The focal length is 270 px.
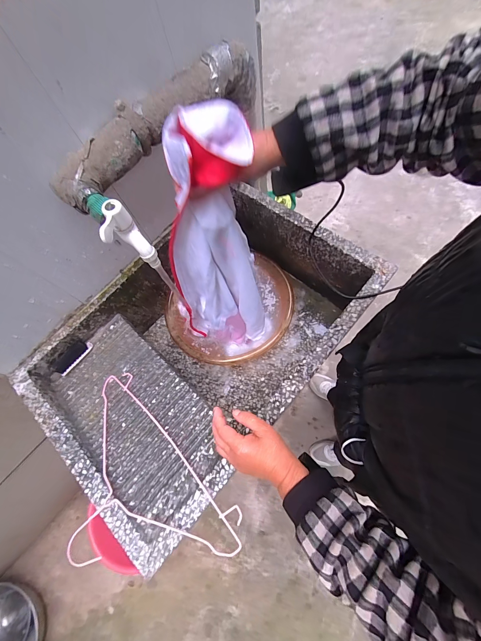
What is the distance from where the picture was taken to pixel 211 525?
1.090 meters

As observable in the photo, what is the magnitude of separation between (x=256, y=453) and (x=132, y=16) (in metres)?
0.611

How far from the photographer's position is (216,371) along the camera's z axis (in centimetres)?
71.5

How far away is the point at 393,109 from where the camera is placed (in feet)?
0.913

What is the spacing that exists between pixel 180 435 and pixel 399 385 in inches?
14.55

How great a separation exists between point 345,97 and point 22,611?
1794mm

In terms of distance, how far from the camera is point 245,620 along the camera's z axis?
99.0cm

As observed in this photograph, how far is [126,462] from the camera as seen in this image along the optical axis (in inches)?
18.93

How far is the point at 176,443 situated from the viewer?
473 millimetres

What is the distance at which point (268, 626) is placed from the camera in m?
0.968

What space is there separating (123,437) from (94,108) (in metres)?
0.532

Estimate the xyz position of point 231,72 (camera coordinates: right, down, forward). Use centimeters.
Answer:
(-1.5, -41.6, 46.0)

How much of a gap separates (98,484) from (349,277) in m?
0.628

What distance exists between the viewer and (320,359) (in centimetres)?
48.8

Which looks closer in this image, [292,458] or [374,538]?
[374,538]

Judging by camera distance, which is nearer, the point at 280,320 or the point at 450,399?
the point at 450,399

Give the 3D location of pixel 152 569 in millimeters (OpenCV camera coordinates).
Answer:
(-129, 365, 402)

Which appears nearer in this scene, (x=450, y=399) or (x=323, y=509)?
(x=450, y=399)

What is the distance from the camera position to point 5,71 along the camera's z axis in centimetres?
32.7

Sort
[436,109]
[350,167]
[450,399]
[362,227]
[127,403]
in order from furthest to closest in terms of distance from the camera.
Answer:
[362,227]
[127,403]
[350,167]
[436,109]
[450,399]

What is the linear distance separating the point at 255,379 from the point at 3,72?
66.1 cm

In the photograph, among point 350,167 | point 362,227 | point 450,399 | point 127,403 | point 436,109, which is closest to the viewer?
point 450,399

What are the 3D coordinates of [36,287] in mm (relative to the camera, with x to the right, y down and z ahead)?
(-368, -59, 494)
